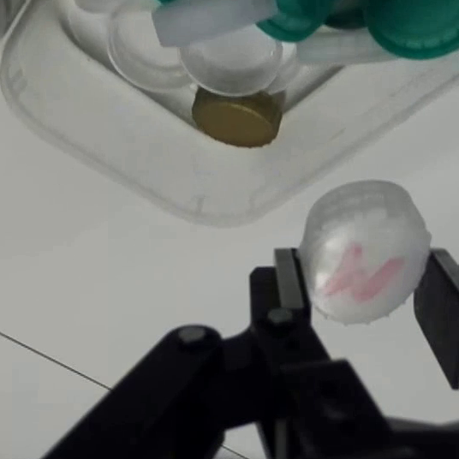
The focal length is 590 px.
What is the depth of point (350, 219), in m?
0.154
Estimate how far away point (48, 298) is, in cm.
43.3
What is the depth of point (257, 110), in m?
0.249
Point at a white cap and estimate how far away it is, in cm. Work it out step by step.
Pixel: (359, 295)
Opposite edges: (351, 182), (381, 317)
Span in the image = √((381 − 351)² + (317 − 182)²) = 138 px
Physical span ≈ 4.0 cm
Distance = focal length × physical span / span in the image = 590 × 4.0 / 138 = 17.1 cm
